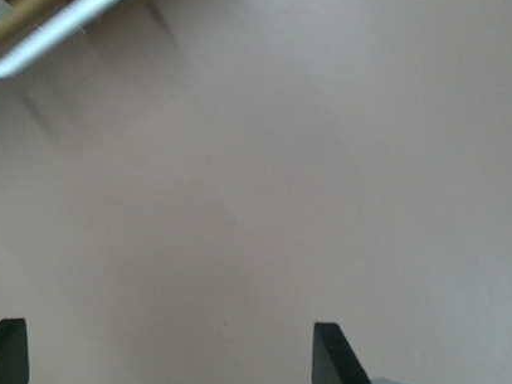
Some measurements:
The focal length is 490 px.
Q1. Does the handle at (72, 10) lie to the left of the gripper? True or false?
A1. True

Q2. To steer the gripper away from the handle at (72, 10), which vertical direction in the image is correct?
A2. down

